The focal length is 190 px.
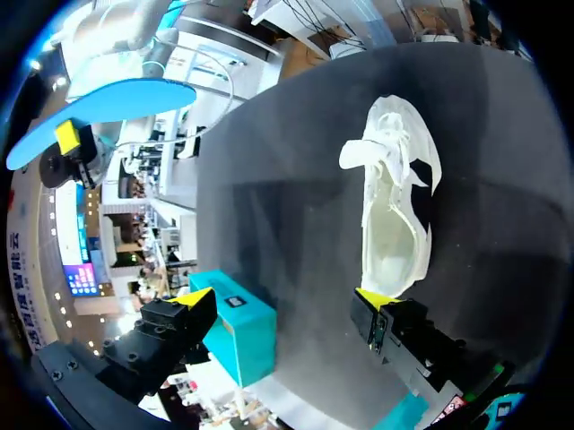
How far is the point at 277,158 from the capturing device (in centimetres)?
45.8

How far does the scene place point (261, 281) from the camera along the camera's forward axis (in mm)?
525

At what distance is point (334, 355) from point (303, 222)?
320mm

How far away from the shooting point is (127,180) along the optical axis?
463.8 cm

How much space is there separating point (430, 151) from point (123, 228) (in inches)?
283.60

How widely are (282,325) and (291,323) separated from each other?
37mm

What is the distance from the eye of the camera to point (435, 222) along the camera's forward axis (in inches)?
8.55

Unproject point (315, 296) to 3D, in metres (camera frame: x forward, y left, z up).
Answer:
(0.387, -0.065, -0.169)

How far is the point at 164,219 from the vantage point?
314.0cm

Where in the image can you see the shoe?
(395, 198)

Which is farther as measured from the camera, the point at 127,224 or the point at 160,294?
the point at 127,224

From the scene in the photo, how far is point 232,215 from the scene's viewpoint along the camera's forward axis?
62.4 cm

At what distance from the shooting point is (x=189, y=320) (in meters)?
0.070

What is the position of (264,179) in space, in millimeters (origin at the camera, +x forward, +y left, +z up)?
(496, 57, 106)

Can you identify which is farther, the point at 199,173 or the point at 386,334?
the point at 199,173

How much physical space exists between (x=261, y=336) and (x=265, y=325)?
0.037 meters

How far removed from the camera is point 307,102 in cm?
37.8

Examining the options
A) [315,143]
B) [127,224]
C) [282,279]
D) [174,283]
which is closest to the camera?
[315,143]
